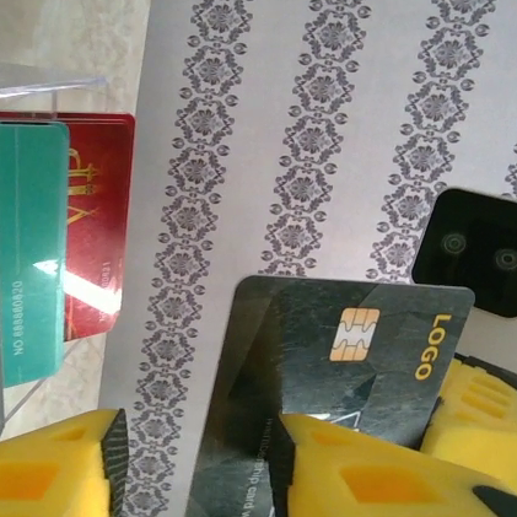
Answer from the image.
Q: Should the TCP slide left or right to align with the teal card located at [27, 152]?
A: Left
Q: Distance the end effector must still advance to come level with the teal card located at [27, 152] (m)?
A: 0.059 meters
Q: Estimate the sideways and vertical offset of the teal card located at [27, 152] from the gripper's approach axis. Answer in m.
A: 0.046 meters to the left, 0.041 meters up
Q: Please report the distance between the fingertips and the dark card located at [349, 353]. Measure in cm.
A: 3.4 centimeters
